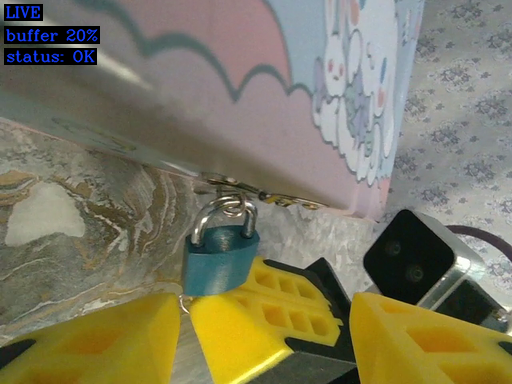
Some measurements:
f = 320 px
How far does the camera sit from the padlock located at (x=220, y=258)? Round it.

11 cm

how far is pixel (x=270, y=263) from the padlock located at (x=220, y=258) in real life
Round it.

5 cm

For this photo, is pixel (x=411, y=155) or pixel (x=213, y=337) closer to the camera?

pixel (x=213, y=337)

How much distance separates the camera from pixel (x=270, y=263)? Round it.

15 cm

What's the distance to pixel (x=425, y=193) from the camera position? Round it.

62 cm

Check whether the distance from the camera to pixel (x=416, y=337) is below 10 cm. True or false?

true

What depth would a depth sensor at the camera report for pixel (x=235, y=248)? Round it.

11 cm

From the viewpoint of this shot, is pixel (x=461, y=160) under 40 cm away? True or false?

false

